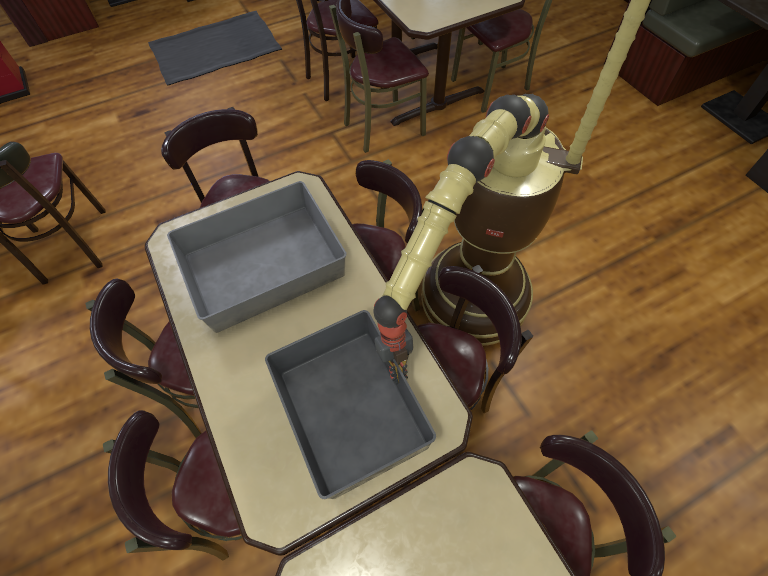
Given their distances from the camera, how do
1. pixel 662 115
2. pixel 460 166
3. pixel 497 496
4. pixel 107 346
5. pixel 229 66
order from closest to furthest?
pixel 460 166, pixel 497 496, pixel 107 346, pixel 662 115, pixel 229 66

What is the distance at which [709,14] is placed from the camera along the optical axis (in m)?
2.987

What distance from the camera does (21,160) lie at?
6.808 ft

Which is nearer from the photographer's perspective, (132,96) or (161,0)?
(132,96)

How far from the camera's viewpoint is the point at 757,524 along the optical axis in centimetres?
194.7

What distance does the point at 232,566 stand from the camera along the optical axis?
1900 millimetres

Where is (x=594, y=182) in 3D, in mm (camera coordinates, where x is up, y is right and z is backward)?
(636, 1269, -2912)

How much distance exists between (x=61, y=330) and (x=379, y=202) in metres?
1.754

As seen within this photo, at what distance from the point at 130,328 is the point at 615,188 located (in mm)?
2673

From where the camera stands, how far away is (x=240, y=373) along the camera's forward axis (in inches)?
60.08

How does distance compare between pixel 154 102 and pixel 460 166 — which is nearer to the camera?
pixel 460 166

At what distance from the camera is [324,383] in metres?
1.457

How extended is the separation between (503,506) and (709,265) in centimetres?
203.9

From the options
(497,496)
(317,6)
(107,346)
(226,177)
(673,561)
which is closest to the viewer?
(497,496)

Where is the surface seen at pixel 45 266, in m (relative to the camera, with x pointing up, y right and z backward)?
(0.118, -1.862, -2.658)

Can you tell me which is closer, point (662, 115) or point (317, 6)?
point (317, 6)

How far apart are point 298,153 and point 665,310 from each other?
2289 mm

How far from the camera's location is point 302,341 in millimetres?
1398

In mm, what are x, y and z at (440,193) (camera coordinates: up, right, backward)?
(217, 130, -1110)

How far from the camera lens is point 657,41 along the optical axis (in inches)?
120.66

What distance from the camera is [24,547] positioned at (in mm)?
1947

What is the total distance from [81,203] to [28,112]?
1.047m

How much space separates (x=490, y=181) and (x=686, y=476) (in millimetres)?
1544
